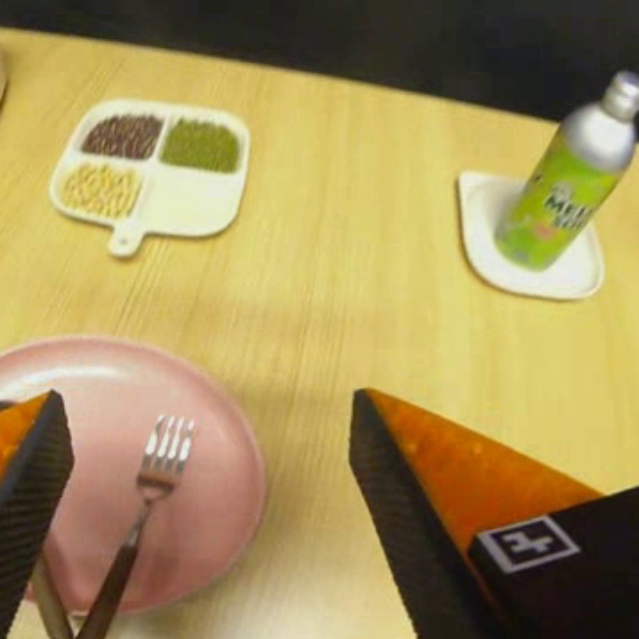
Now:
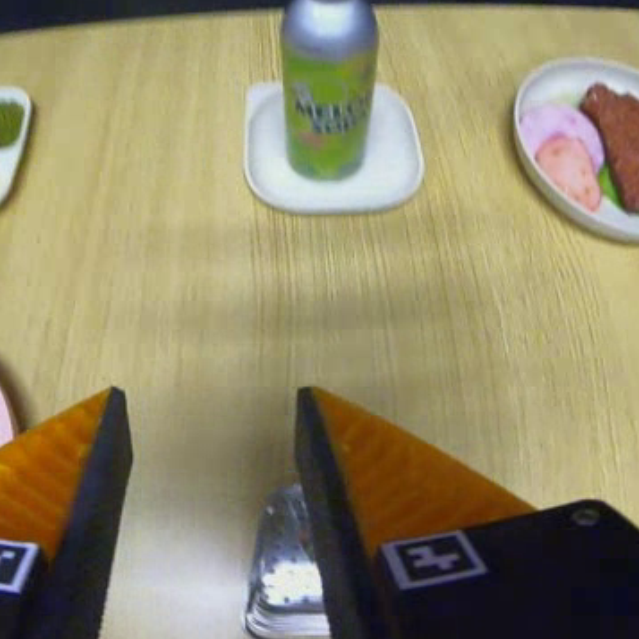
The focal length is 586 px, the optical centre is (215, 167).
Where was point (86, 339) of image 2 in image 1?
[315, 384]
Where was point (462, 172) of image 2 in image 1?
[623, 277]
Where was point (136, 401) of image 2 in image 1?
hidden
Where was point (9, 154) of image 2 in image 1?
[231, 181]
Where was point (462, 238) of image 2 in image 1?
[625, 332]
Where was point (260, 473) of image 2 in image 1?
hidden
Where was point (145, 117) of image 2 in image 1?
[362, 175]
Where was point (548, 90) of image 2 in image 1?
out of view
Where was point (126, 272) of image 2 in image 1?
[356, 322]
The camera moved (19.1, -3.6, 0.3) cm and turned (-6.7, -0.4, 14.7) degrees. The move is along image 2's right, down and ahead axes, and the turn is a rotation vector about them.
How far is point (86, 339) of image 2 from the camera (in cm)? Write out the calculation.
Match in image 1: (315, 384)
Lens distortion: too large to triangulate
Estimated depth ≈ 37.5 cm
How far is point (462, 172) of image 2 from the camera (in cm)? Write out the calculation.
Match in image 1: (623, 277)
Lens distortion: too large to triangulate
Estimated depth ≈ 42.5 cm
